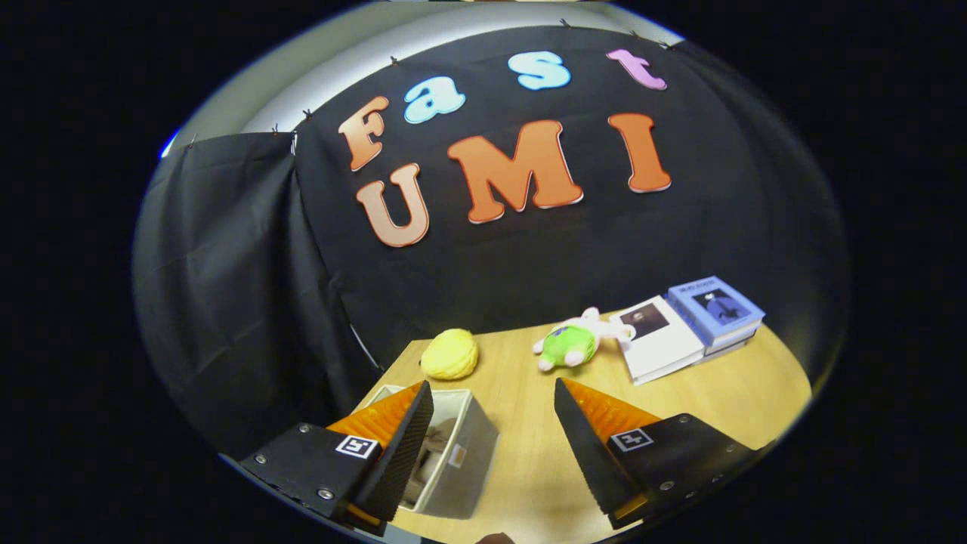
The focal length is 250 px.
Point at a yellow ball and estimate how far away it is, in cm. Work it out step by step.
Position in the image: (449, 353)
Endpoints: (421, 355), (479, 355)
Span in the image = 479 - 421 = 58 px
Physical span ~ 15.0 cm
Depth = focal length * physical span / span in the image = 250 * 15.0 / 58 = 64.7 cm
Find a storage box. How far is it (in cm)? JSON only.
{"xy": [461, 460], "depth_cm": 25.7}
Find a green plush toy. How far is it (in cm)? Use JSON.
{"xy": [570, 344], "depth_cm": 47.6}
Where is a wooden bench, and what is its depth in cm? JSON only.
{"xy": [680, 401], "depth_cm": 29.9}
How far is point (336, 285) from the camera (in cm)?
98.3
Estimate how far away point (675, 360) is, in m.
0.36
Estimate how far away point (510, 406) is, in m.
0.47
